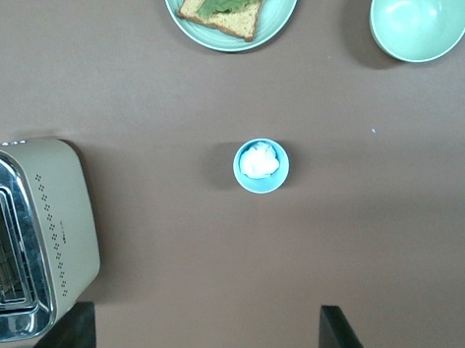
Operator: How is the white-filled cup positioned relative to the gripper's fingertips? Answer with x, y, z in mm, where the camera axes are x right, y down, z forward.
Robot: (53, -85, 405)
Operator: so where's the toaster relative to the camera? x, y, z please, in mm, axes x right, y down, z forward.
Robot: (-230, 61, 513)
